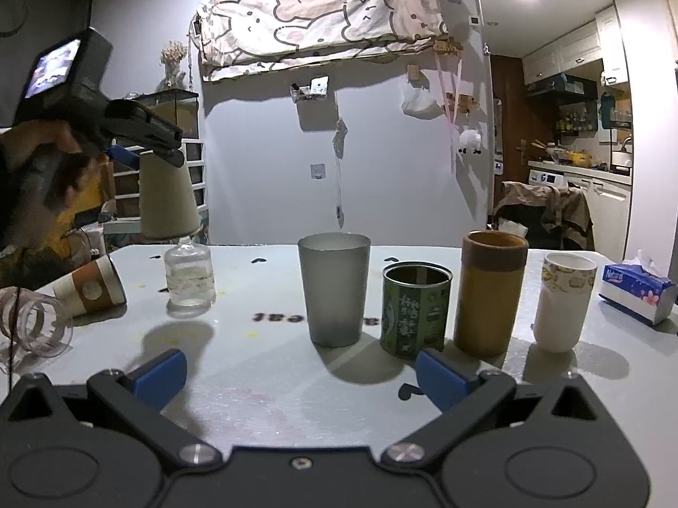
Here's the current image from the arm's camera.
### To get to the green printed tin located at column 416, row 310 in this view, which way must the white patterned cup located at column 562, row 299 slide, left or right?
Left

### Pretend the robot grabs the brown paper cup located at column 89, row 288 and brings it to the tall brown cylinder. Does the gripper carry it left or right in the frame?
Right

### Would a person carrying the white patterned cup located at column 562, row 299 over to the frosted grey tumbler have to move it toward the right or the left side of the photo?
Left

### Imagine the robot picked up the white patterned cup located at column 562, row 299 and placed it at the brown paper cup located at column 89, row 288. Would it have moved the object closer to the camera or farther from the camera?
Farther

